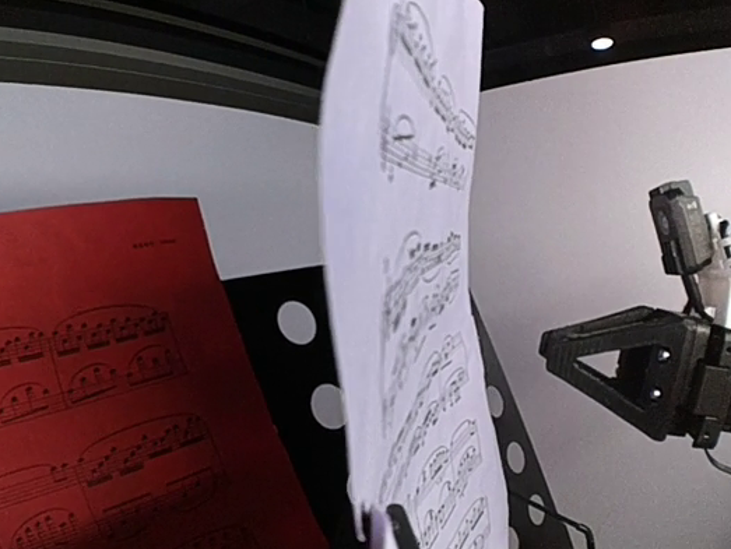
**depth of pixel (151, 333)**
16.8 cm from the camera.

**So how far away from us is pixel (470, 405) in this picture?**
19.3 cm.

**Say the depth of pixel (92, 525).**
Maybe 12.4 cm.

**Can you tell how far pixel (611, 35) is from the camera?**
It's 266.5 cm away.

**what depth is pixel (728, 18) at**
207.8 cm or so.

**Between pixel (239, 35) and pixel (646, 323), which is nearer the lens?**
It's pixel (646, 323).

